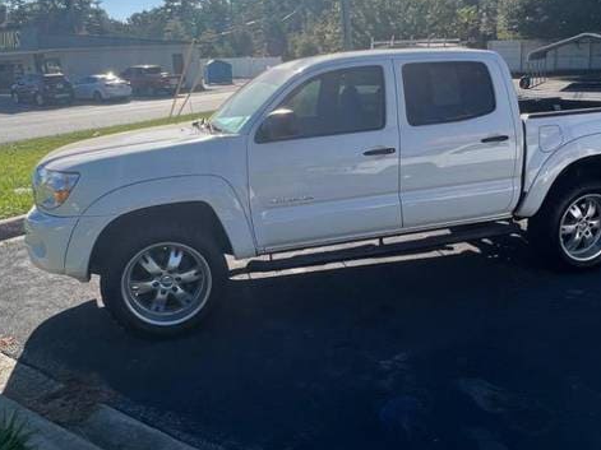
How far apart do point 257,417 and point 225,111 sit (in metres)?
2.60

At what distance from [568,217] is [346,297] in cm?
206

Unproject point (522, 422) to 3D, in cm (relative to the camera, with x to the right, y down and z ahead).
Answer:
(119, 106, 334)

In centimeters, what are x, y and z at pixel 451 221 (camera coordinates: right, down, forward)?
(121, -3, 501)

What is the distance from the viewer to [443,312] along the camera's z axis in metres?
4.74

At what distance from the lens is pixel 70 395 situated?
3.91 metres

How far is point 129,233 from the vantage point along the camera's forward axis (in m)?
4.40

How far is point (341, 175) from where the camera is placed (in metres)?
4.60

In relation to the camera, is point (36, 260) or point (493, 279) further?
point (493, 279)

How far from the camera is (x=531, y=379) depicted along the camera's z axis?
12.3ft

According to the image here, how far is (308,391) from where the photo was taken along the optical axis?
3.80m

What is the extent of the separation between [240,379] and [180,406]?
1.40ft

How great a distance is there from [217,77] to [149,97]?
1708 centimetres

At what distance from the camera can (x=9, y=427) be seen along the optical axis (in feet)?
11.2

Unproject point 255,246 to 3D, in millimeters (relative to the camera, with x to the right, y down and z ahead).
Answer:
(-324, 158, 4628)

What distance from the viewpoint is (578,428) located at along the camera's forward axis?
10.7ft

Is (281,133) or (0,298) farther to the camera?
(0,298)

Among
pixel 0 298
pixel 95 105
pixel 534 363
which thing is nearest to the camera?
pixel 534 363

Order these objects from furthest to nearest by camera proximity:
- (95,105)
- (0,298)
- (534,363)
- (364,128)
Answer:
(95,105), (0,298), (364,128), (534,363)

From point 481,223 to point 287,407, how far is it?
2486 mm

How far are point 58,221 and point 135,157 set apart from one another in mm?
676

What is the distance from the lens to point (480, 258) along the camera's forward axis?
5875 mm

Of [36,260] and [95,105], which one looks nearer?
[36,260]
